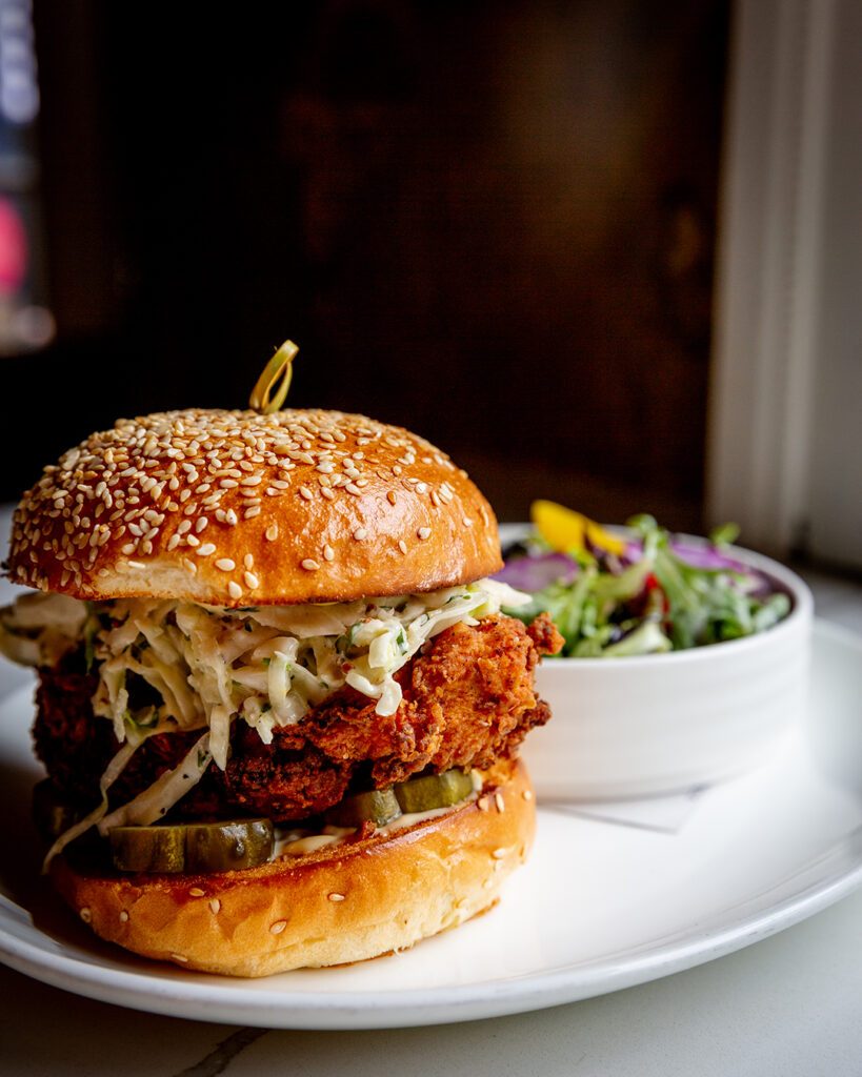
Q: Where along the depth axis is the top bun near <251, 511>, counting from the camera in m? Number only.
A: 0.364
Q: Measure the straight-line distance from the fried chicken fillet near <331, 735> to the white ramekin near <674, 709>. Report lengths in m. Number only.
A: 0.128
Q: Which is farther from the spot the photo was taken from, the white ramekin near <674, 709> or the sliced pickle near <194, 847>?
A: white ramekin
